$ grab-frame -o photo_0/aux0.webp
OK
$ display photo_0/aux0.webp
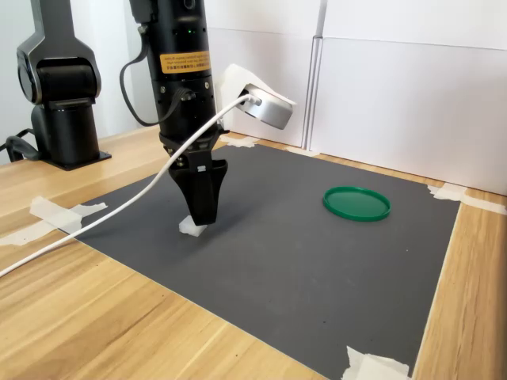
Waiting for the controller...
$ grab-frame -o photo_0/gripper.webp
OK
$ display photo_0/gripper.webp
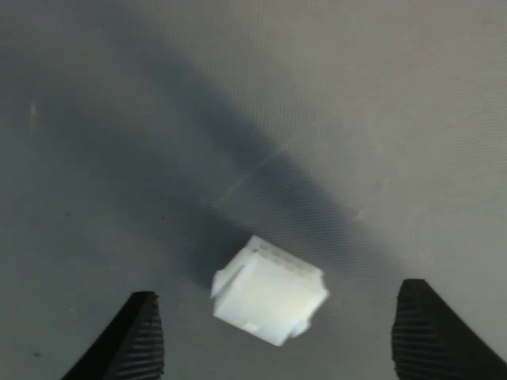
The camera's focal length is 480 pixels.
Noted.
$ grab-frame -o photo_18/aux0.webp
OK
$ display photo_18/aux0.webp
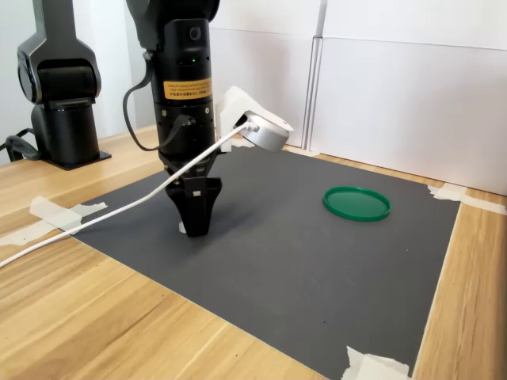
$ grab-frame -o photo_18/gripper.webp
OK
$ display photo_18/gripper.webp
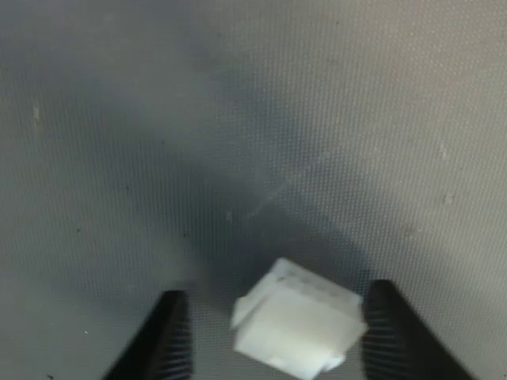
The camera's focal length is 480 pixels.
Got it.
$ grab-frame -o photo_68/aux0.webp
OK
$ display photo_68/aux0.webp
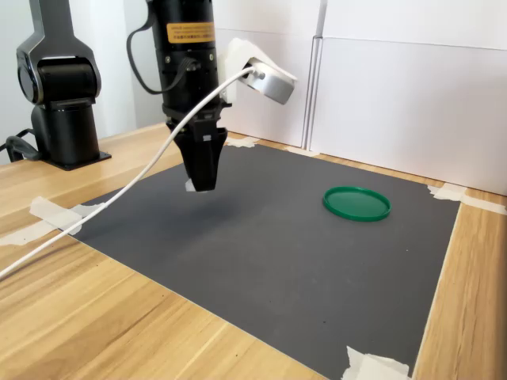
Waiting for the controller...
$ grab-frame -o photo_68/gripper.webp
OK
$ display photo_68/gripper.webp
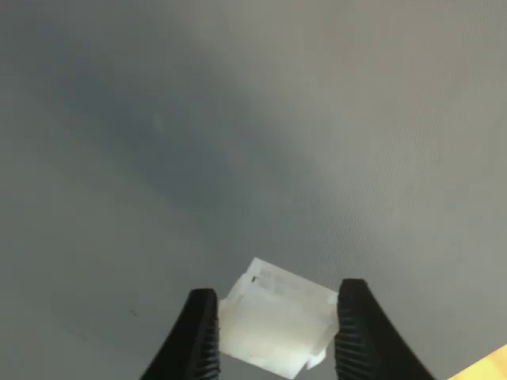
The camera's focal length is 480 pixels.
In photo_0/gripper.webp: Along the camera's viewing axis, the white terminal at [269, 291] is 5 in out.
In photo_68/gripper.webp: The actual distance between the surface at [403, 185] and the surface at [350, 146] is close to 1 in.
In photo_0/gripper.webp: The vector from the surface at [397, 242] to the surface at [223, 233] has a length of 2 in.
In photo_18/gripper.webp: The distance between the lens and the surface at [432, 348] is 4 in.
